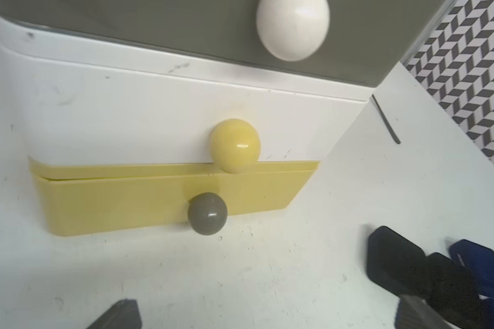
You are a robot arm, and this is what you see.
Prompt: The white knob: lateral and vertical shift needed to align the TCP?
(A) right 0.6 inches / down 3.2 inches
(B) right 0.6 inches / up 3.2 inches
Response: B

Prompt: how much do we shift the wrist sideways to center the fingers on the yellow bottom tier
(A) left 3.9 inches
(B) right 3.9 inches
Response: A

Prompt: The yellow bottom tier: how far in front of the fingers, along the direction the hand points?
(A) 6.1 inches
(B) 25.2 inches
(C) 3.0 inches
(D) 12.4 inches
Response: C

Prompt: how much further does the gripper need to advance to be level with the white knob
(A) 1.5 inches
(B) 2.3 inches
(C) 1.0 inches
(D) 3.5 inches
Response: B

